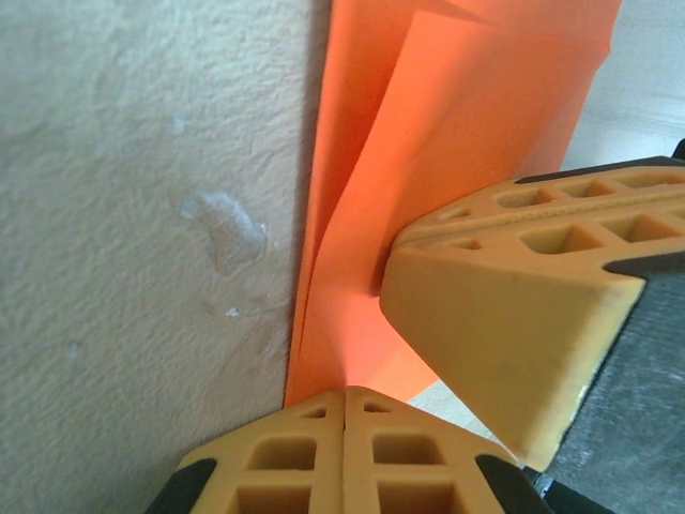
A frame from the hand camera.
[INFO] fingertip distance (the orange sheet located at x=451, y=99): 7 cm.
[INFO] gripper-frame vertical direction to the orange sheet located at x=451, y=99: Up.
